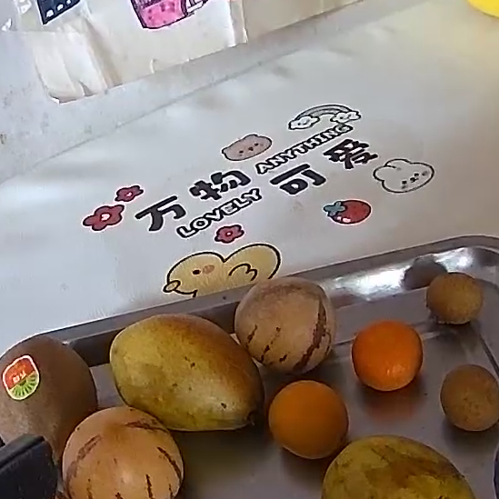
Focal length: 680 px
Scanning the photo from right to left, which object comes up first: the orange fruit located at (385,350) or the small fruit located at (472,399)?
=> the small fruit
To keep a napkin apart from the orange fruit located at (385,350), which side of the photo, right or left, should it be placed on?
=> left
